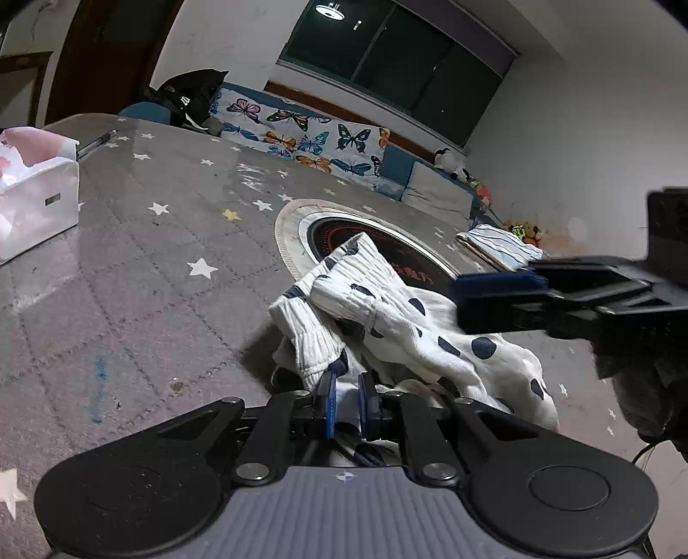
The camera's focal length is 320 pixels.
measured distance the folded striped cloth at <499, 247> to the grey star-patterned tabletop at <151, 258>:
67.0 cm.
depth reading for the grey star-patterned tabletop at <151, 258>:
20.0 cm.
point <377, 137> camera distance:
183.8 cm.
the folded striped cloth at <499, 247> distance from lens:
65.6 cm.
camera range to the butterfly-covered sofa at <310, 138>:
170.9 cm.
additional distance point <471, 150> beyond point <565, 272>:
260.7 cm.
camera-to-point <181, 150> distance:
39.2 cm.
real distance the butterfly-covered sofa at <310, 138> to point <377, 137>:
43.7 cm.
